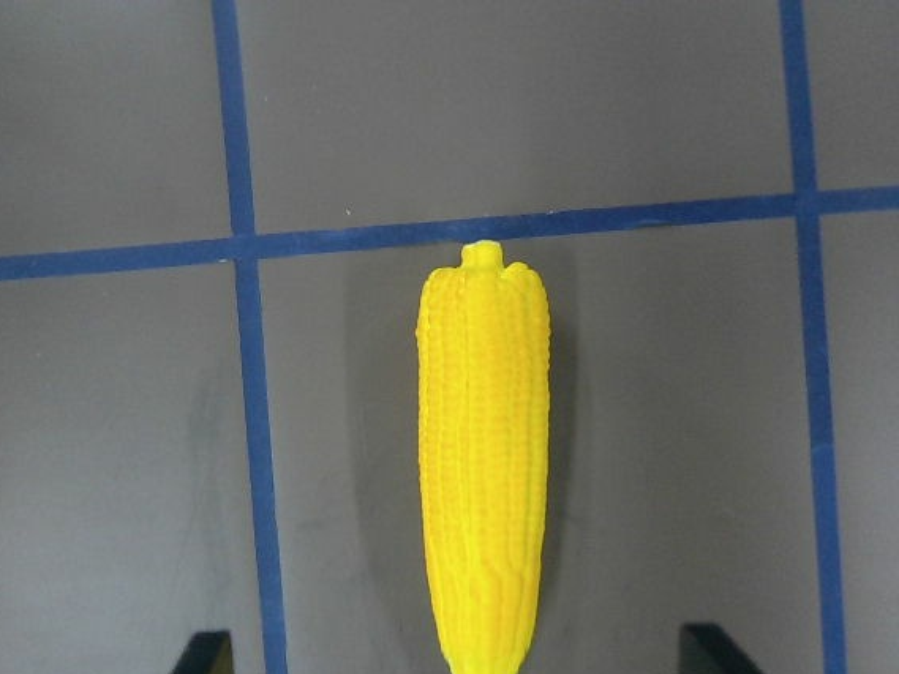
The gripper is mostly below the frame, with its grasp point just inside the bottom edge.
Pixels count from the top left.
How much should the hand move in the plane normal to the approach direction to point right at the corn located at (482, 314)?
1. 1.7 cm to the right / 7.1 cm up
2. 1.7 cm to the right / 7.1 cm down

1

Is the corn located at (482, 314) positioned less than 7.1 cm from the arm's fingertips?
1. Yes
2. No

2

